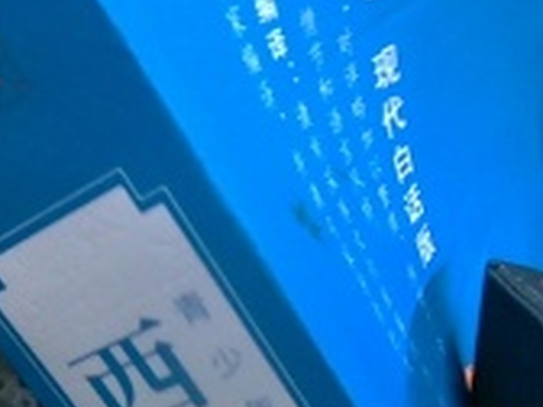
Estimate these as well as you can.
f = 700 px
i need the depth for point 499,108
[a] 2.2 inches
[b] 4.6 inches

b

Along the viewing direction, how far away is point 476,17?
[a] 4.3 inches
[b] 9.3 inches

a

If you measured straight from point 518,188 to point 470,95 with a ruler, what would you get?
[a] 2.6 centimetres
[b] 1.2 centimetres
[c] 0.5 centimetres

a

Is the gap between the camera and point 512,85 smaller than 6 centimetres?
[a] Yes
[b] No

b

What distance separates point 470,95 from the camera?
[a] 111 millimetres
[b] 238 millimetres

a

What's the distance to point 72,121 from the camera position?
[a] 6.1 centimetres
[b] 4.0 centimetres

a

